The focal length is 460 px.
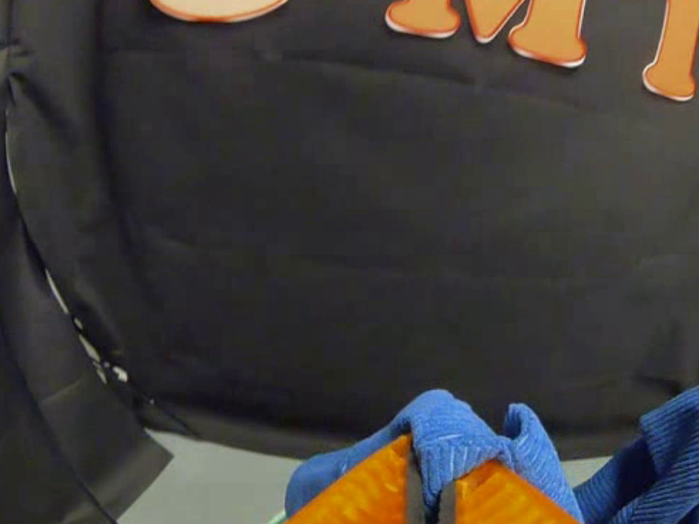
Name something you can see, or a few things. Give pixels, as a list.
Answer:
- blue ribbed garment [666, 450]
- cloth [459, 429]

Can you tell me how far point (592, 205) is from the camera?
0.76 m

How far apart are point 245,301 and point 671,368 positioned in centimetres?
108.1

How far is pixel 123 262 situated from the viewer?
0.80m

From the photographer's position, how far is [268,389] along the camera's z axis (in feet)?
3.18

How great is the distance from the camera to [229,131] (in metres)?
0.68

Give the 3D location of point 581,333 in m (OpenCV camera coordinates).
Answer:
(0.506, 0.192, 0.905)

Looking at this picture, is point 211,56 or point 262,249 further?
point 262,249

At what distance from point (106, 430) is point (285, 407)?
0.43m

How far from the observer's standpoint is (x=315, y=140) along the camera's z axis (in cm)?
69.1

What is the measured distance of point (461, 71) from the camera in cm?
63.5

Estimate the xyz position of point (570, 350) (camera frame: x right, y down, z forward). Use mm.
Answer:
(491, 241, 930)

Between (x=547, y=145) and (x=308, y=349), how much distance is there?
63.6 cm

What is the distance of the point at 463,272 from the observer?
82.6 centimetres

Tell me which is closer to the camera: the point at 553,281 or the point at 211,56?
the point at 211,56

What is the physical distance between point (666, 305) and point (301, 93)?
0.94m

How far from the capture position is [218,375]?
0.95m
